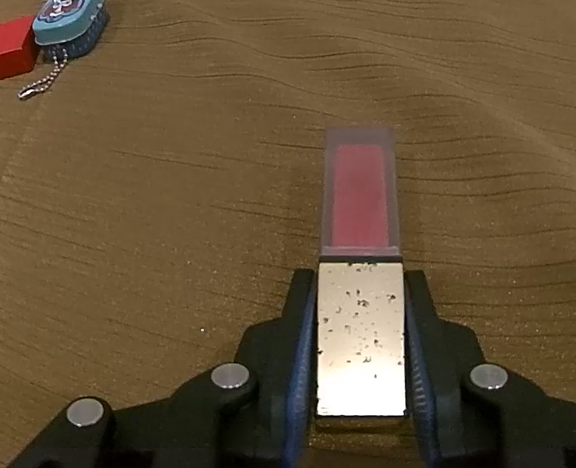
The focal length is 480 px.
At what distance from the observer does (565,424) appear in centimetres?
6.7

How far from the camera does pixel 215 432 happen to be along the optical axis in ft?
0.24

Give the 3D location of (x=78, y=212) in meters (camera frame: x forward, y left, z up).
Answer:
(0.152, 0.072, 0.005)

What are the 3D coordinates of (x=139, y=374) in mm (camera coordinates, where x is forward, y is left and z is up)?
(124, 41, -39)

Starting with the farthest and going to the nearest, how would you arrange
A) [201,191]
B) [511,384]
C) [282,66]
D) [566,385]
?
[282,66], [201,191], [566,385], [511,384]

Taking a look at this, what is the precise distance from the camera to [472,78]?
17.8 cm

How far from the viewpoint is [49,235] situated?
0.485ft

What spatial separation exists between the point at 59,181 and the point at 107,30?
0.09 metres

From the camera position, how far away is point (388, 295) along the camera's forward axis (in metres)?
0.10

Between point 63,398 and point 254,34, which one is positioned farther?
point 254,34

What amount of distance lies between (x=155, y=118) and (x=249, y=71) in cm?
4.3

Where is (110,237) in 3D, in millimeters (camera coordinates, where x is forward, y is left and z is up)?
(147, 57, -3)

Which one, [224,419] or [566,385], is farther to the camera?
[566,385]

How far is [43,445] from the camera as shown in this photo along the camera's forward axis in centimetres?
6.6

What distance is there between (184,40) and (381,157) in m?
0.12

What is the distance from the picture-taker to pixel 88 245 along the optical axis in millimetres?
145

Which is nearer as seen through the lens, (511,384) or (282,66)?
(511,384)

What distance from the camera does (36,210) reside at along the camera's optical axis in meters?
0.15

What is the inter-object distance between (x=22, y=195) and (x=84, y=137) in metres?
0.03

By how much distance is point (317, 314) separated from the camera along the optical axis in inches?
4.11

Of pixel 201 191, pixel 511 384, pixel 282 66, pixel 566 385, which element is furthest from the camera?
pixel 282 66

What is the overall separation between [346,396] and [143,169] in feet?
0.35

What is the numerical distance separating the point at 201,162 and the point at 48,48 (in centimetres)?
10.3
